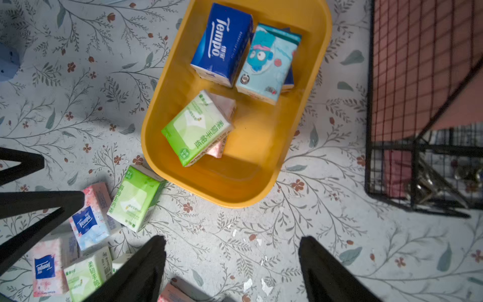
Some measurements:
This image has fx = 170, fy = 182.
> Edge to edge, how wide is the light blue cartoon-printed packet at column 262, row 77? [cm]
4.9
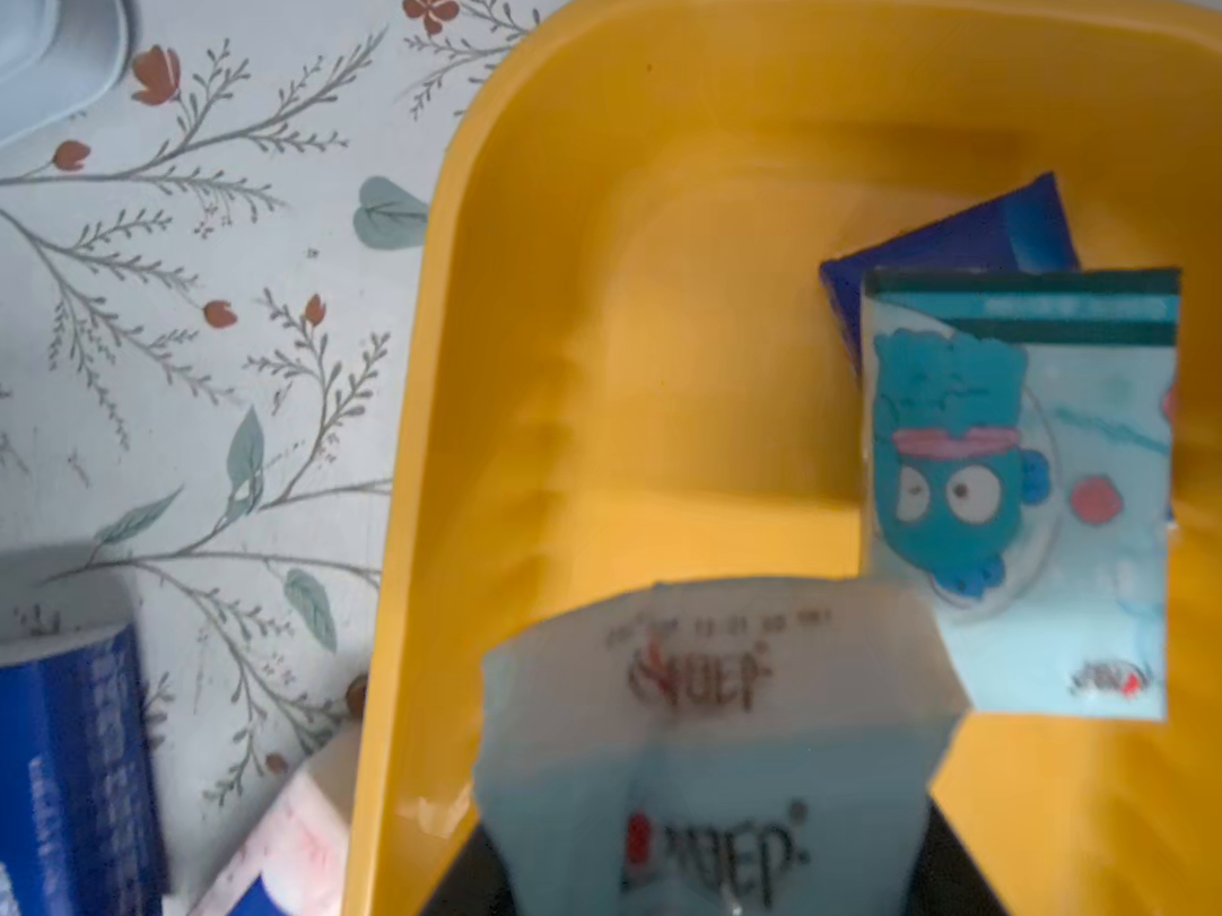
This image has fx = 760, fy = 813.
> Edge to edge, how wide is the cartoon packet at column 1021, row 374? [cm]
5.0
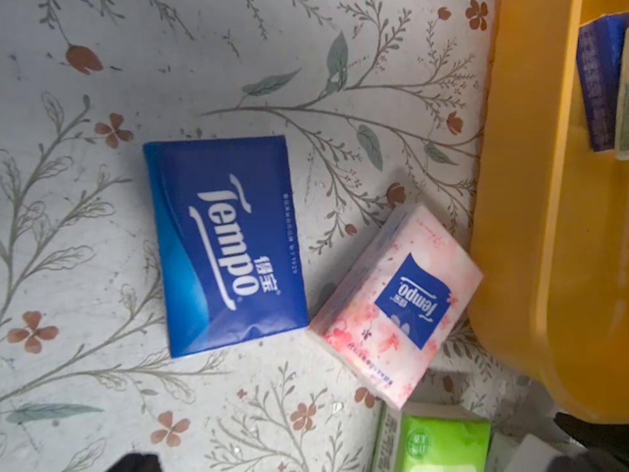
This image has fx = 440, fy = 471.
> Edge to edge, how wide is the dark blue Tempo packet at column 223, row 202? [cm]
5.0
